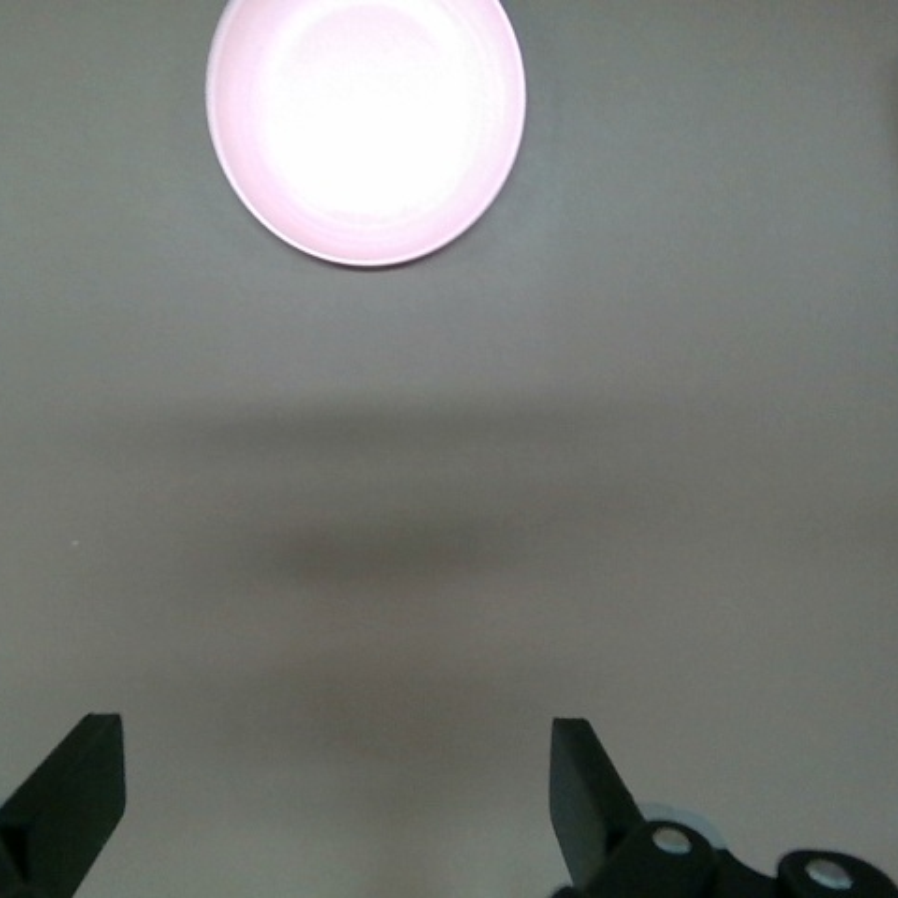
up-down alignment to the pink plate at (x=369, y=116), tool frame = up by 25.4 centimeters
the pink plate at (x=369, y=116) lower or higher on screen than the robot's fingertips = higher
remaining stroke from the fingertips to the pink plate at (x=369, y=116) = 32.4 centimeters
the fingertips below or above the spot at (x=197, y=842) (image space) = above
